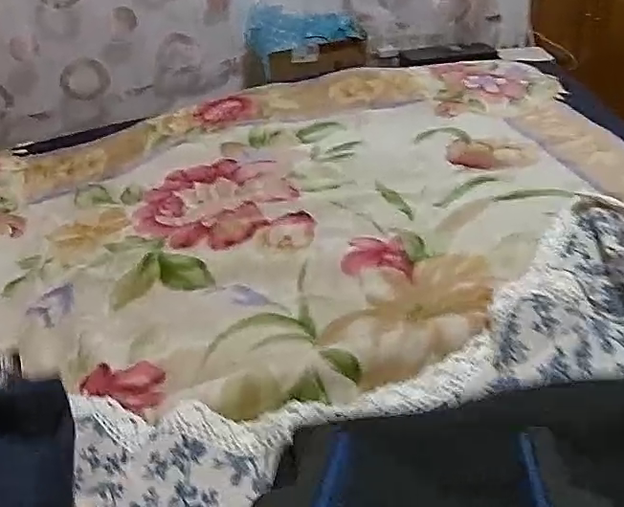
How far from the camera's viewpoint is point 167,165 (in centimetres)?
96.0

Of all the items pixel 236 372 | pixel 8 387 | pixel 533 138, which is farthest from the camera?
pixel 533 138

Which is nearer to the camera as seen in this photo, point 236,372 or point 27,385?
point 27,385

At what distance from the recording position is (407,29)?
1.685m

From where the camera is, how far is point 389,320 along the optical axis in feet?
2.028

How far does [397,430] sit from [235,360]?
1.362ft

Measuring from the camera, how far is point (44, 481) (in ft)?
0.423

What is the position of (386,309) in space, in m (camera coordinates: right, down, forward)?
(0.080, 0.060, 0.633)

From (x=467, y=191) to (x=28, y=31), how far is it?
4.258 feet

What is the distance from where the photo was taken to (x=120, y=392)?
56.6 centimetres

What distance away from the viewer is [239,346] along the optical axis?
610mm

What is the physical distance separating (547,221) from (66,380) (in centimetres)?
61.7

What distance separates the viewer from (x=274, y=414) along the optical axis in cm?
52.5

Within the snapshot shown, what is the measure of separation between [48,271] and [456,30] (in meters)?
1.426

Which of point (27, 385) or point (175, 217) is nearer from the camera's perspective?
point (27, 385)

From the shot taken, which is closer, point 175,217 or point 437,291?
point 437,291

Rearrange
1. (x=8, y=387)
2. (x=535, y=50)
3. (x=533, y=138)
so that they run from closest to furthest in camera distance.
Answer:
(x=8, y=387) < (x=533, y=138) < (x=535, y=50)

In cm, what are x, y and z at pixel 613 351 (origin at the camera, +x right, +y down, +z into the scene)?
(27.3, 8.8, 48.4)

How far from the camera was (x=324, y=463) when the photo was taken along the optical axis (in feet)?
0.339

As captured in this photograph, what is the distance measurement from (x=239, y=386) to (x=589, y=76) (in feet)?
4.929

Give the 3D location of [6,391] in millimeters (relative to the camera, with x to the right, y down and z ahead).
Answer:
(-83, 34, 139)

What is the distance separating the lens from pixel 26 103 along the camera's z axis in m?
1.521

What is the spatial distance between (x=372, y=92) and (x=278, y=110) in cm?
18.2
